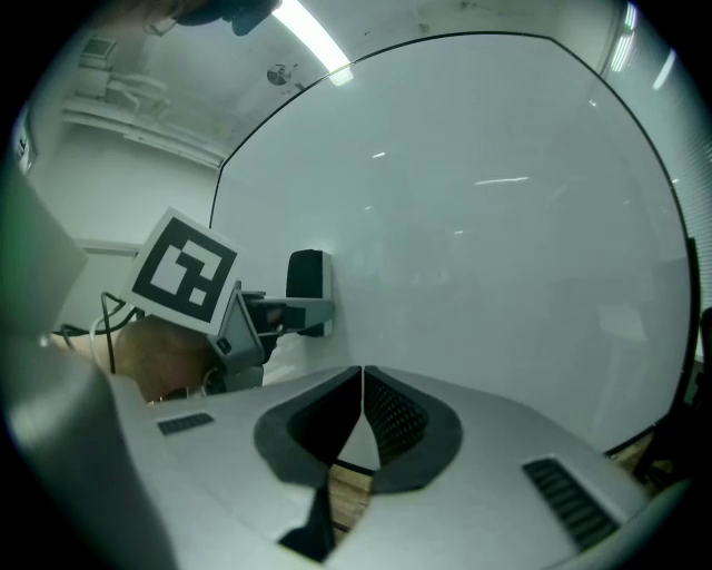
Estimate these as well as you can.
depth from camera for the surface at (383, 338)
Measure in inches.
7.5 inches

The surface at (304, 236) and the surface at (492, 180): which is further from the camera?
The surface at (304, 236)

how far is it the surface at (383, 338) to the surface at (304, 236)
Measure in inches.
7.4 inches

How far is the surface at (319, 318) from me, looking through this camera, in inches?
7.2 inches

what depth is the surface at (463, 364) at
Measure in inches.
5.9 inches

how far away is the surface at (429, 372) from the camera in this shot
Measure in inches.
6.5 inches

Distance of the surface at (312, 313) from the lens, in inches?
6.8 inches

